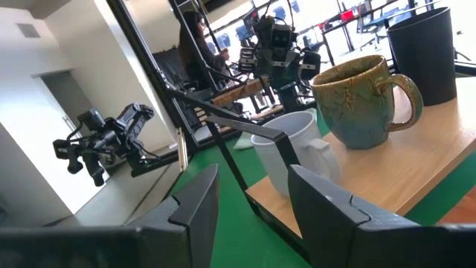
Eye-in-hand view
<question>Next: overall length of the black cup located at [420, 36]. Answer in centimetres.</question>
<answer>14.2</answer>
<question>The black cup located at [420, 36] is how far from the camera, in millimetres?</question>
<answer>337</answer>
